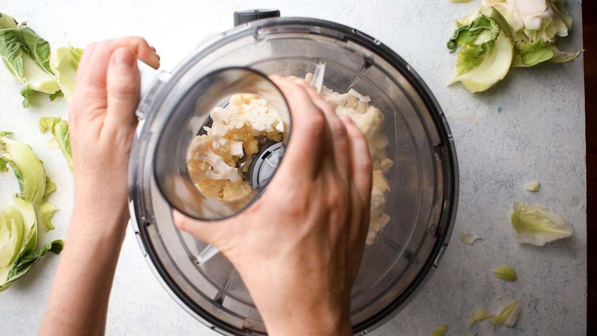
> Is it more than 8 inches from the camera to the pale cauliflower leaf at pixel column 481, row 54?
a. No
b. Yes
b
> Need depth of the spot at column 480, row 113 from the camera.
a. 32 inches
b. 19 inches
b
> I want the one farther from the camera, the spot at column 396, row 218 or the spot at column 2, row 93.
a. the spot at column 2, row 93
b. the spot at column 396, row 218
a
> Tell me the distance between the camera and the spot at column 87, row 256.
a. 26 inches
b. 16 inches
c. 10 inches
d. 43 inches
b
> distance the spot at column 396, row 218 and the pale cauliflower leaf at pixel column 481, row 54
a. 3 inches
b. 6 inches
b
